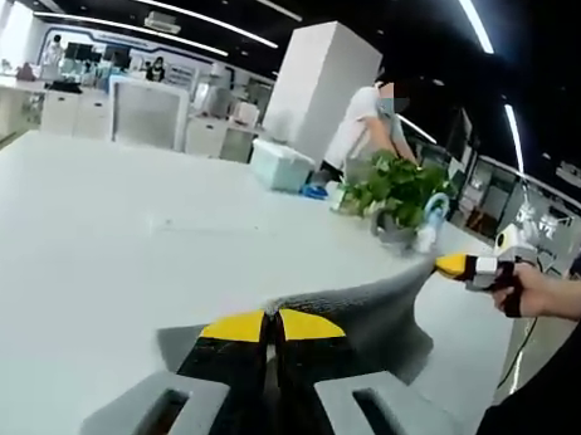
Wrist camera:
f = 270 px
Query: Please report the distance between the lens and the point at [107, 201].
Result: 0.443 meters.
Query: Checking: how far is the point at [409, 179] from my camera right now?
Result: 0.794 meters.
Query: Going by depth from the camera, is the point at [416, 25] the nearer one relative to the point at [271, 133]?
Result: Yes.
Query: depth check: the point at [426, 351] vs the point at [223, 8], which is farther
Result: The point at [223, 8].
